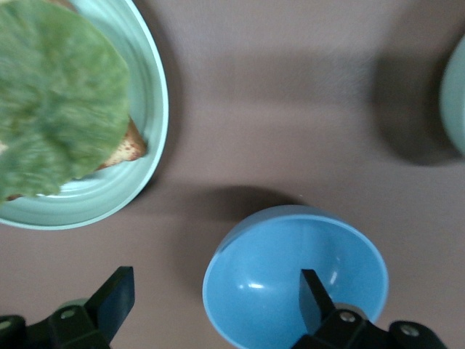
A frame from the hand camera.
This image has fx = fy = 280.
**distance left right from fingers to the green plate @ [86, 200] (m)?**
Left by 0.111 meters

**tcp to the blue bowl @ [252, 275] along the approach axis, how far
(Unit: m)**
~0.091 meters

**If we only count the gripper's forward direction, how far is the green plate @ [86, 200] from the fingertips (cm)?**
~6.6 centimeters

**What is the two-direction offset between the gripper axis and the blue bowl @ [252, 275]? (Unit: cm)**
Right by 2.6 centimeters / down by 3.6 centimeters

